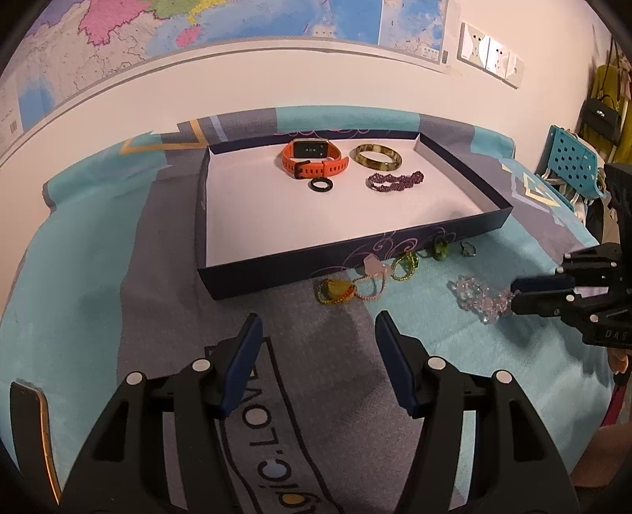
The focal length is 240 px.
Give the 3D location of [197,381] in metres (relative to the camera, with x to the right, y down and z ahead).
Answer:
(-0.039, 0.041, 0.064)

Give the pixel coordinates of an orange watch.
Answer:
[314,160]

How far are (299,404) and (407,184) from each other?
234 millimetres

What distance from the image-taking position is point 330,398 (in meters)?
0.11

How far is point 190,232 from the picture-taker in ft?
0.60

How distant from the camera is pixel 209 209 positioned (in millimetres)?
199

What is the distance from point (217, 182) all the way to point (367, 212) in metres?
0.15

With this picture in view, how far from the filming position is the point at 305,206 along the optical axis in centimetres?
20.9

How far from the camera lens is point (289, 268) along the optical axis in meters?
0.14

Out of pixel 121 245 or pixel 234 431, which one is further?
pixel 121 245

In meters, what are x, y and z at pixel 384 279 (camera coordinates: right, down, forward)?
(0.047, 0.017, 0.164)

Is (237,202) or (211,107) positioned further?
(211,107)

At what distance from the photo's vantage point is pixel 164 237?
6.91 inches

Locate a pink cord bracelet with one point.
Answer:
(373,276)

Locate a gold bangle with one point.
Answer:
[377, 157]

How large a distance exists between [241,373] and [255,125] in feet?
1.04

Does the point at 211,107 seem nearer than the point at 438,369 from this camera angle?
No

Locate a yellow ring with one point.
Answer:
(333, 290)

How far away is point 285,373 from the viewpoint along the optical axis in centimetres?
11.9

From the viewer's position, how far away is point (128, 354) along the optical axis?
0.11 metres

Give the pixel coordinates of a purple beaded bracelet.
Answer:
(395, 181)

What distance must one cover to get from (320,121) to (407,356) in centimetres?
33.8

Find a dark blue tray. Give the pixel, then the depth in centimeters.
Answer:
(355, 259), 16.0 centimeters
